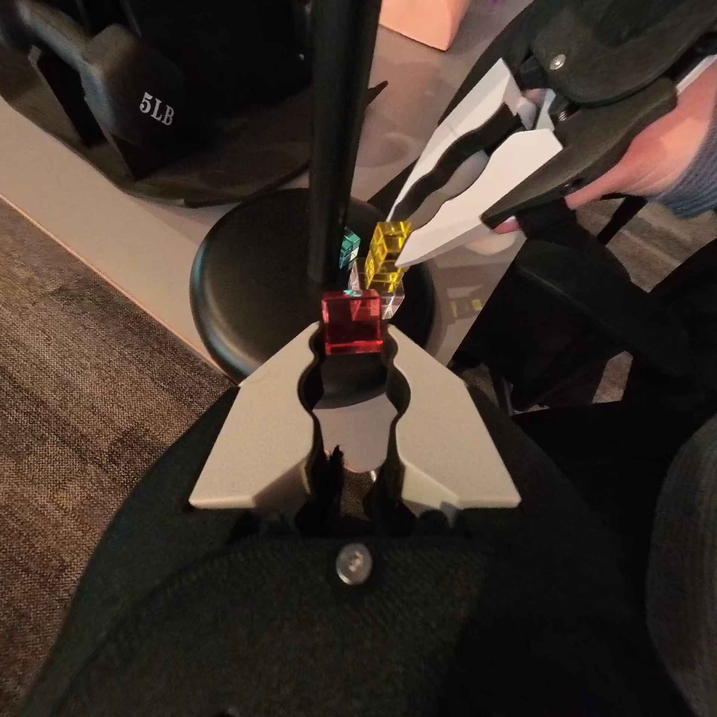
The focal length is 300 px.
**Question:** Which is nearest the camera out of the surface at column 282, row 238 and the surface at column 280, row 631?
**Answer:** the surface at column 280, row 631

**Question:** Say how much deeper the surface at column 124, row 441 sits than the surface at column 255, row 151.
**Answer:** 48.0 cm

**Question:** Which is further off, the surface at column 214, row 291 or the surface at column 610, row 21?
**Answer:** the surface at column 214, row 291

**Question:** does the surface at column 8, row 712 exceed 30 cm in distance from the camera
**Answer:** yes

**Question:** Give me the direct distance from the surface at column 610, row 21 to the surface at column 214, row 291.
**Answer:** 27.6 cm

